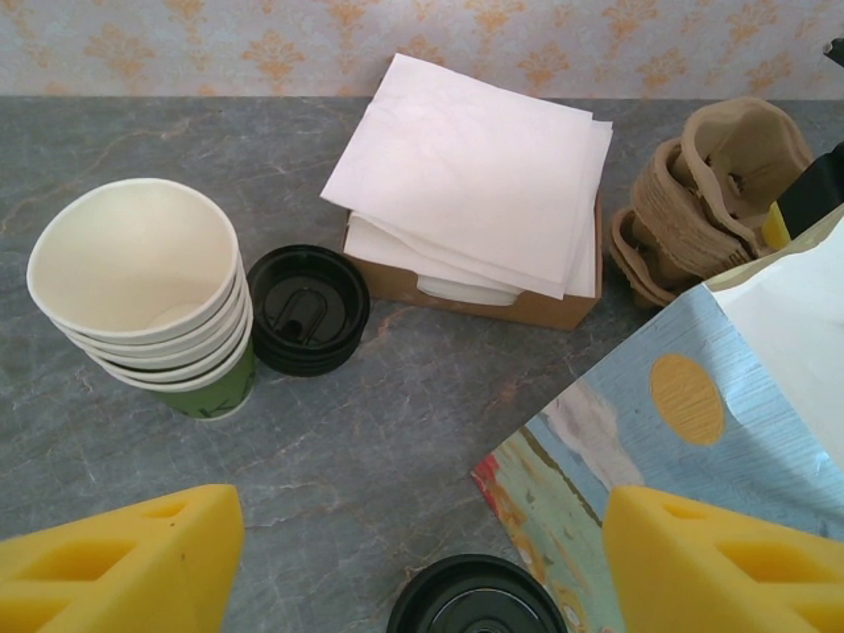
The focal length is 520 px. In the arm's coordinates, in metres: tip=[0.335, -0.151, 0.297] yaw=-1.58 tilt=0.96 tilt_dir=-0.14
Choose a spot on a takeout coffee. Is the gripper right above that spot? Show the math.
Takeout coffee: pixel (475, 609)
Where the gripper would land: (349, 575)
Gap right in the image ≈ 0.052 m
Gap up in the image ≈ -0.019 m
Image right, in the arm's axes = (cos(yaw), sin(yaw)) = (cos(-1.58), sin(-1.58)) = (-0.009, -1.000)
Image up, in the arm's axes = (-sin(yaw), cos(yaw)) = (1.000, -0.009)
Move = gap right × image right + gap up × image up = 0.052 × (-0.009, -1.000) + (-0.019) × (1.000, -0.009) = (-0.019, -0.052) m
Goal = tip + move = (0.335, -0.151) + (-0.019, -0.052) = (0.316, -0.203) m
Distance to move = √((-0.019)² + (-0.052)²) = 0.055 m
Lined up (within 0.02 m)? 0.055 ≥ 0.02, so no
